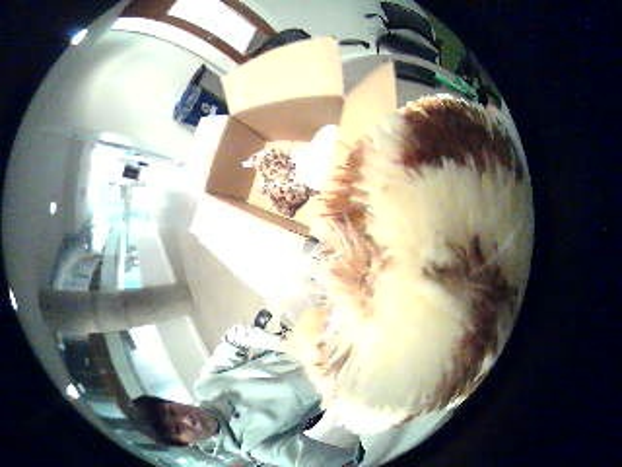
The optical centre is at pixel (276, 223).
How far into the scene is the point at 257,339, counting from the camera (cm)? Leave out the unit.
50.5
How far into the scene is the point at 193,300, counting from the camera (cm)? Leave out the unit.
217.5
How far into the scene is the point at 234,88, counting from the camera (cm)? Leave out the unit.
26.2
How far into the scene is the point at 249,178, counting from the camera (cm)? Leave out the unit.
44.5
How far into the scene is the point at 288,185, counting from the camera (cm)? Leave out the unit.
32.0
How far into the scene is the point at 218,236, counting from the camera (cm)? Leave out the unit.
29.1
